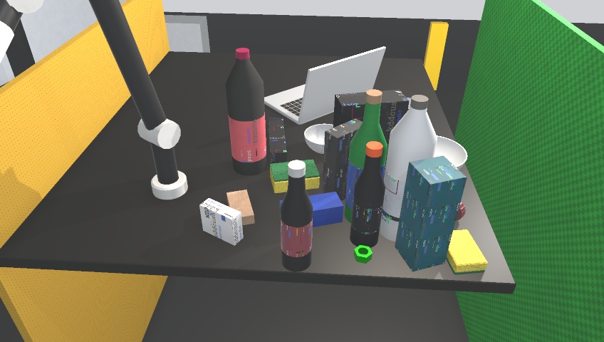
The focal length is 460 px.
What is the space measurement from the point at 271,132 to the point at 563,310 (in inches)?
33.25

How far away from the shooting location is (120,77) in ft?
4.761

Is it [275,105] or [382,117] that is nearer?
[382,117]

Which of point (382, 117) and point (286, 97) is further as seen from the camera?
point (286, 97)

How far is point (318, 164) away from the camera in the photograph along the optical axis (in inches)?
47.41

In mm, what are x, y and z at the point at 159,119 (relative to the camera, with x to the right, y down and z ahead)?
(-302, -110, 973)

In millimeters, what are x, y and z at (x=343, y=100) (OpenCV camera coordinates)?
(95, -161, 1041)

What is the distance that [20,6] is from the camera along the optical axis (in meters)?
0.739

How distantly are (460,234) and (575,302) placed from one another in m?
0.345

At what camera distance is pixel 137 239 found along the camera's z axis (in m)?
0.966

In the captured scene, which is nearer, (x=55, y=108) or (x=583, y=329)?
(x=583, y=329)

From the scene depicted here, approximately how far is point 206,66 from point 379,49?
70.8 cm

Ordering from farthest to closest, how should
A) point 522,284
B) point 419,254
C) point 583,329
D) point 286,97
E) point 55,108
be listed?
point 286,97, point 522,284, point 55,108, point 583,329, point 419,254

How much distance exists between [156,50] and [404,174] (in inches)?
49.05

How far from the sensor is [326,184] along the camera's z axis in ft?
3.460

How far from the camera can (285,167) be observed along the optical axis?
1.123 metres

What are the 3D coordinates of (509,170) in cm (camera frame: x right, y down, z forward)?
(64.7, -0.1, 142.7)

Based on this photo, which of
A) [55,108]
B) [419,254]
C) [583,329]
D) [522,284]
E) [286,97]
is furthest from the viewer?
[286,97]

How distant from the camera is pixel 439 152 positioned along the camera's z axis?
1.224 m

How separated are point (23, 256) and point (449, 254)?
852mm

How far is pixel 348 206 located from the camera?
3.272ft

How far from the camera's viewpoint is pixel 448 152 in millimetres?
1211

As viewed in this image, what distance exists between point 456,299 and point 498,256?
3.476ft
